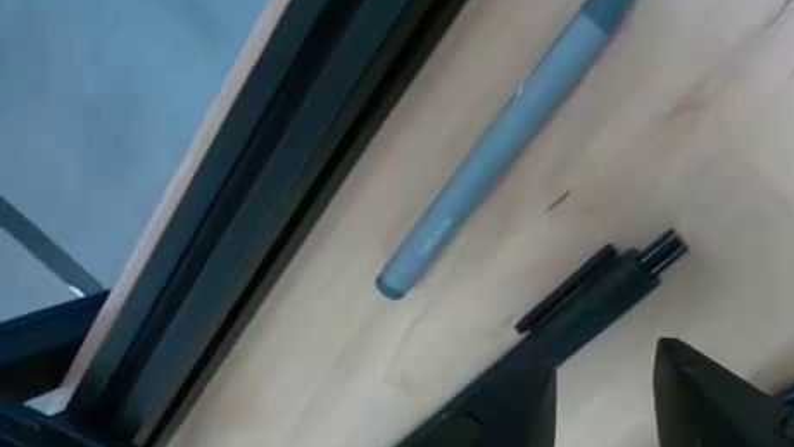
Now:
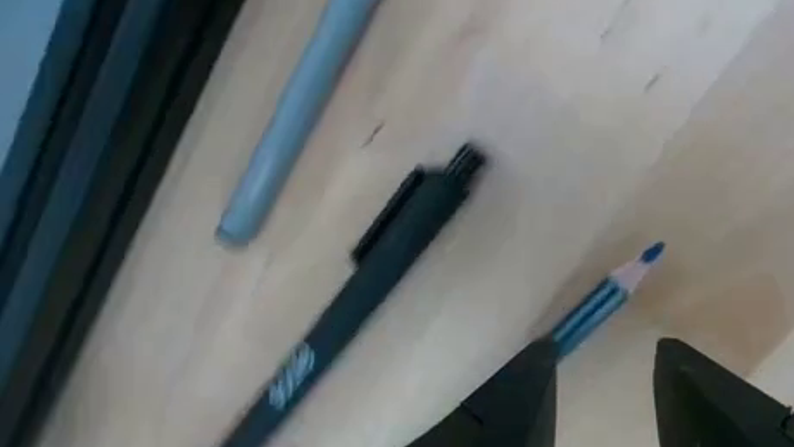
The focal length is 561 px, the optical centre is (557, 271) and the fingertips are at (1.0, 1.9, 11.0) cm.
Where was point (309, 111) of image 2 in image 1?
[498, 169]
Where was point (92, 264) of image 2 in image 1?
[246, 291]
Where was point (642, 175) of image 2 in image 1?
out of view
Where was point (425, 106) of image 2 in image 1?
[625, 180]
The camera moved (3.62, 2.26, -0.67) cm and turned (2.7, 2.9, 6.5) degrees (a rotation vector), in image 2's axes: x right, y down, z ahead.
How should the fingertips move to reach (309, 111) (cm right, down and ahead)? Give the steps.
Same point in image 1: (498, 169)
Lens distortion: small
With the camera's turn undone = (498, 169) rotated by (-2.7, -2.9, -6.5) degrees = (460, 204)
Disparity in x = 460 - 309 = 151 px
Pixels from centre = 460 - 557 = -97 px
Depth = (focal length × move right - pixels from centre × move ahead) / disparity = (561 × 3.62 - (-97) × (-0.67)) / 151 = (2030.82 - 64.99) / 151 = 1965.83 / 151 = 13.0 cm
Right of the camera = (x - centre x) × depth / focal length = (309 - 557) × 13.0 / 561 = -5.7 cm
Down from the camera = (y - centre y) × depth / focal length = (111 - 271) × 13.0 / 561 = -3.7 cm
From the fingertips = (right, down, depth) - fingertips = (-5.7, -3.7, 13.0) - (1.0, 1.9, 11.0) = (-6.7, -5.6, 2.0) cm
Is that point where the fingertips would close? no
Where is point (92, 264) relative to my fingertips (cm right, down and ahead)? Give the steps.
Same point in image 1: (246, 291)
Lens distortion: small
With the camera's turn undone = (246, 291) rotated by (-2.7, -2.9, -6.5) degrees = (212, 356)
Disparity in x = 212 - 92 = 120 px
Pixels from centre = 212 - 557 = -345 px
Depth = (focal length × move right - pixels from centre × move ahead) / disparity = (561 × 3.62 - (-345) × (-0.67)) / 120 = (2030.82 - 231.15) / 120 = 1799.67 / 120 = 15.0 cm
Right of the camera ≈ -12.6 cm
Down from the camera ≈ -0.2 cm
From the fingertips = (right, down, depth) - fingertips = (-12.6, -0.2, 15.0) - (1.0, 1.9, 11.0) = (-13.6, -2.1, 4.0) cm
Is that point where the fingertips would close? no
